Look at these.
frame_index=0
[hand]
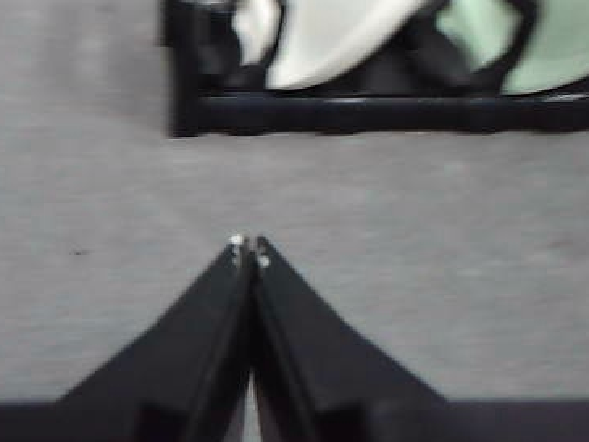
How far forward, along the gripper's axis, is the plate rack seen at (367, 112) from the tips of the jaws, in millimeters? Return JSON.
{"value_mm": 260}

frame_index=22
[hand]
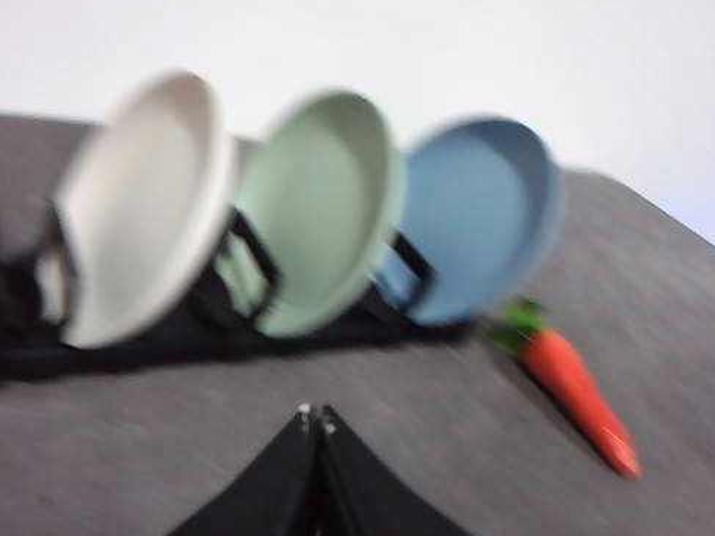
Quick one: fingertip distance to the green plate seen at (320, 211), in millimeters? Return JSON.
{"value_mm": 401}

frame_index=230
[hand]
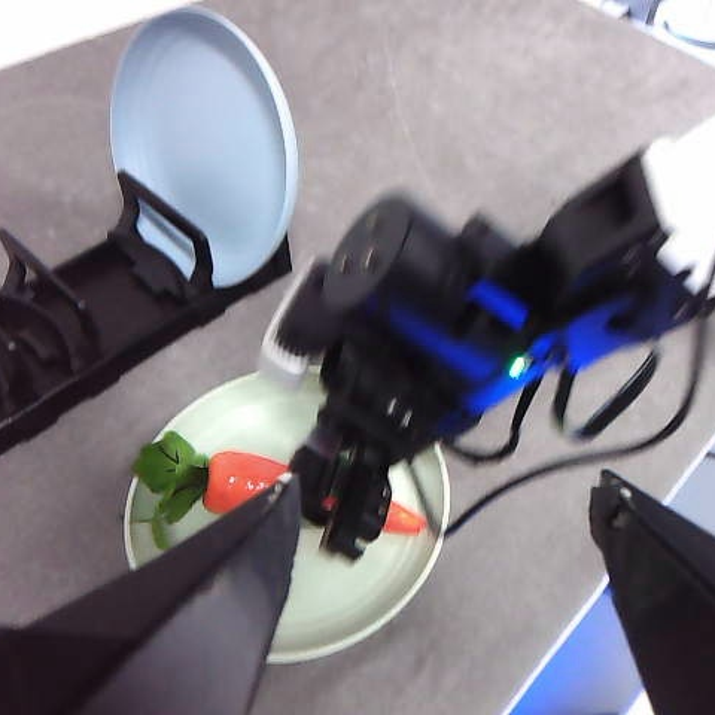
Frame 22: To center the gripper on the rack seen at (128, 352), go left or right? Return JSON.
{"value": "left"}

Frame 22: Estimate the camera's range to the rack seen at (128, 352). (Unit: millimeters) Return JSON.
{"value_mm": 455}

